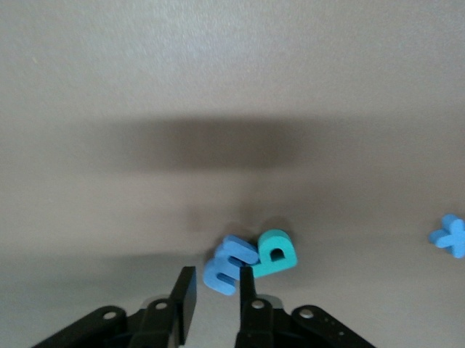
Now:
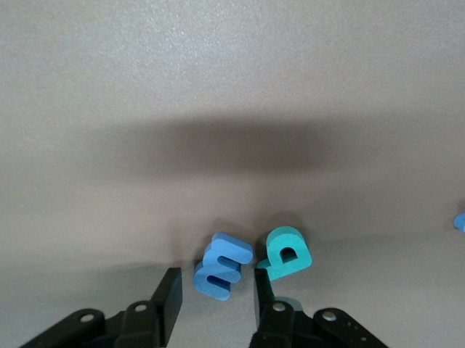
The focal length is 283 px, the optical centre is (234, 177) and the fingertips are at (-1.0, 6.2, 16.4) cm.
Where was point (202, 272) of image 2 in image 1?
[213, 270]
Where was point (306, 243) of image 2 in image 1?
[293, 245]
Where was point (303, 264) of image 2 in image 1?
[289, 263]
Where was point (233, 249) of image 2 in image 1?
[241, 249]
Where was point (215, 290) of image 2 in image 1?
[223, 286]
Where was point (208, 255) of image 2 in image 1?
[219, 254]
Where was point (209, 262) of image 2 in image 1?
[220, 261]
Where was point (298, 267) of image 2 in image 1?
[285, 266]
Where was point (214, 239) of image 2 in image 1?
[226, 240]
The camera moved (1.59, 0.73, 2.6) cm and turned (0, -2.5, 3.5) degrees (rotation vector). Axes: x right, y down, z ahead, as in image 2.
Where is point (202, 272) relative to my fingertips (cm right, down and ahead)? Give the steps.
In image 1: (213, 270)
Lens distortion: small
Without the rotation = (213, 270) rotated by (0, 2.5, -3.5) degrees = (231, 271)
Disparity in x = 231 - 202 = 29 px
Pixels from centre = 231 - 234 = -3 px
Depth = (focal length * move right - pixels from centre * move ahead) / disparity = (283 * 1.59 - (-3) * 2.6) / 29 = (449.97 - (-7.8)) / 29 = 457.77 / 29 = 15.8 cm
Right of the camera = (x - centre x) * depth / focal length = (202 - 234) * 15.8 / 283 = -1.8 cm
Down from the camera = (y - centre y) * depth / focal length = (272 - 177) * 15.8 / 283 = 5.3 cm
From the fingertips = (right, down, depth) - fingertips = (-1.8, 5.3, 15.8) - (-1.0, 6.2, 16.4) = (-0.8, -0.9, -0.6) cm
Is that point where the fingertips would close? yes
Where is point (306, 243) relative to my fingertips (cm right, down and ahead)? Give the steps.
In image 1: (293, 245)
Lens distortion: small
Without the rotation = (293, 245) rotated by (0, 2.5, -3.5) degrees = (310, 242)
Disparity in x = 310 - 306 = 4 px, too small to triangulate
Depth by eye ~ 15.1 cm
Right of the camera = (x - centre x) * depth / focal length = (306 - 234) * 15.1 / 283 = 3.8 cm
Down from the camera = (y - centre y) * depth / focal length = (243 - 177) * 15.1 / 283 = 3.5 cm
From the fingertips = (right, down, depth) - fingertips = (3.8, 3.5, 15.1) - (-1.0, 6.2, 16.4) = (4.8, -2.7, -1.3) cm
Is that point where the fingertips would close? no
